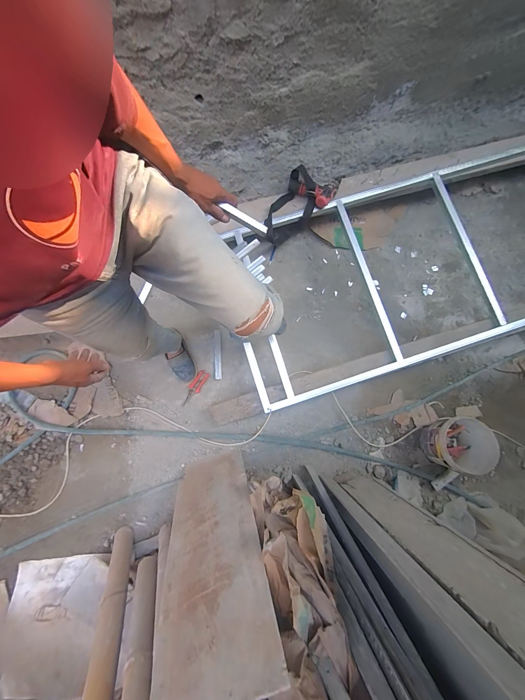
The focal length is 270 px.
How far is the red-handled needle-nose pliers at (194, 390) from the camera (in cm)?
116.7
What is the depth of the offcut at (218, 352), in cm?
119.4
